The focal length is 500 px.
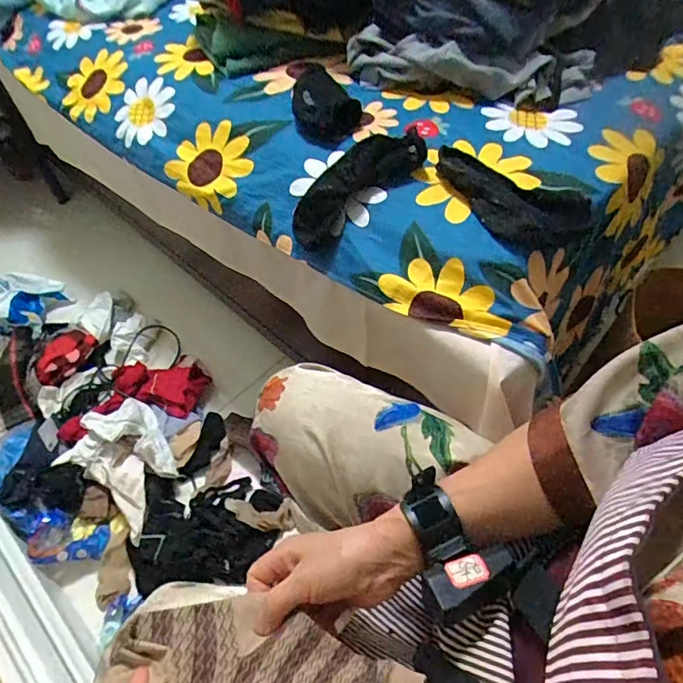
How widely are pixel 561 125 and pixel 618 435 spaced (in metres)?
0.493

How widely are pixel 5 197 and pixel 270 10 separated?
127.1cm

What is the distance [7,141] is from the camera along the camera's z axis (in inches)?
61.67

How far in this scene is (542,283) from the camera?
22.40 inches

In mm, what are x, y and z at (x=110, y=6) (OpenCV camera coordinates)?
(-486, -707, 1046)

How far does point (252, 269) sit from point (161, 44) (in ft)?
1.618

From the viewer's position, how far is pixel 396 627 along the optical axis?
1.471ft

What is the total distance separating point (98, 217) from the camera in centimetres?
163.1

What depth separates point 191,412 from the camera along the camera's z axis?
1039 millimetres

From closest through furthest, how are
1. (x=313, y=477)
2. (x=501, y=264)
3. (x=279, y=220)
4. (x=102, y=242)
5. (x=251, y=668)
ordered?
1. (x=251, y=668)
2. (x=313, y=477)
3. (x=501, y=264)
4. (x=279, y=220)
5. (x=102, y=242)

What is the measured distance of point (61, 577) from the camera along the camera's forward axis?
34.76 inches

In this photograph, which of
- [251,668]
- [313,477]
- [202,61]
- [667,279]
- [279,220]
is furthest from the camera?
[202,61]

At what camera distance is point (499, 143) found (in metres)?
0.657

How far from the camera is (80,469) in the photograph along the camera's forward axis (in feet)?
3.009

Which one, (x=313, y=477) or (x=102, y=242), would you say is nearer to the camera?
(x=313, y=477)

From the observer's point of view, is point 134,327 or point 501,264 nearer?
point 501,264

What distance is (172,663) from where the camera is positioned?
342mm

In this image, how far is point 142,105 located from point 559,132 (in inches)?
26.47

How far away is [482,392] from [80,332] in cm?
97.3

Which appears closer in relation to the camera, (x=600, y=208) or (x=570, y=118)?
(x=600, y=208)

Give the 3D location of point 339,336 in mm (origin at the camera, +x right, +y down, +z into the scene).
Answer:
(-2, -7, 690)

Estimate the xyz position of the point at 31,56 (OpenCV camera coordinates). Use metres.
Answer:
(-0.642, -0.589, 1.027)

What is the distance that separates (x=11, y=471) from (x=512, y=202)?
930 millimetres
